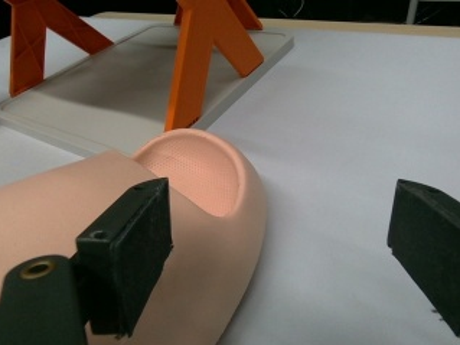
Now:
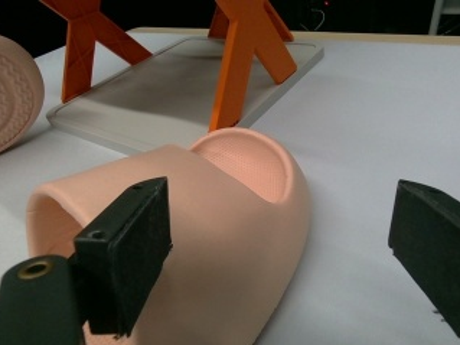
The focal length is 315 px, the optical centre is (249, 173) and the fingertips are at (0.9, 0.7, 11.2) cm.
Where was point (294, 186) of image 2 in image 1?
[247, 195]
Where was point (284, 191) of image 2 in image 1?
[236, 201]
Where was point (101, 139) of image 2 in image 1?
[51, 138]
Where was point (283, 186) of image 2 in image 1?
[235, 196]
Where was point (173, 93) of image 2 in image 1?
[133, 86]
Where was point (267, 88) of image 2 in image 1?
[231, 82]
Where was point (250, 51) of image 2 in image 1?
[208, 42]
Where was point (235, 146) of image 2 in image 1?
[188, 149]
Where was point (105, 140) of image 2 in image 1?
[55, 140]
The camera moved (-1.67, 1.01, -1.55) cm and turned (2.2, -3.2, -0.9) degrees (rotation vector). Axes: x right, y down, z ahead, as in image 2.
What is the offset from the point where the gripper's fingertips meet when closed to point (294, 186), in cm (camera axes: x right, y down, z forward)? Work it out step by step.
Same point in image 1: (247, 195)
Lens distortion: small
Without the rotation = (247, 195) rotated by (-2.2, 3.2, 0.9) degrees = (264, 207)
Disparity in x = 264 − 294 = -30 px
Pixels from centre = 264 − 249 = 15 px
Depth = (focal length × move right − pixels from centre × move ahead) ÷ disparity = (315 × (-1.67) − 15 × (-1.55)) ÷ (-30) = (-526.05 − (-23.25)) ÷ (-30) = -502.8 ÷ (-30) = 16.8 cm
Right of the camera = (x − centre x) × depth ÷ focal length = (294 − 249) × 16.8 ÷ 315 = 2.4 cm
Down from the camera = (y − centre y) × depth ÷ focal length = (186 − 173) × 16.8 ÷ 315 = 0.7 cm
Offset = (right, down, depth) − fingertips = (2.4, 0.7, 16.8) − (0.9, 0.7, 11.2) = (1.5, 0.0, 5.6) cm
Is that point where the fingertips would close? no
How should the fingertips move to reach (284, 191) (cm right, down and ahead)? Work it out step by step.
Same point in image 1: (236, 201)
Lens distortion: small
Without the rotation = (236, 201) rotated by (-2.2, 3.2, 0.9) degrees = (253, 213)
Disparity in x = 253 − 284 = -31 px
Pixels from centre = 253 − 249 = 4 px
Depth = (focal length × move right − pixels from centre × move ahead) ÷ disparity = (315 × (-1.67) − 4 × (-1.55)) ÷ (-31) = (-526.05 − (-6.2)) ÷ (-31) = -519.85 ÷ (-31) = 16.8 cm
Right of the camera = (x − centre x) × depth ÷ focal length = (284 − 249) × 16.8 ÷ 315 = 1.9 cm
Down from the camera = (y − centre y) × depth ÷ focal length = (191 − 173) × 16.8 ÷ 315 = 1.0 cm
Offset = (right, down, depth) − fingertips = (1.9, 1.0, 16.8) − (0.9, 0.7, 11.2) = (1.0, 0.3, 5.6) cm
Is that point where the fingertips would close? no
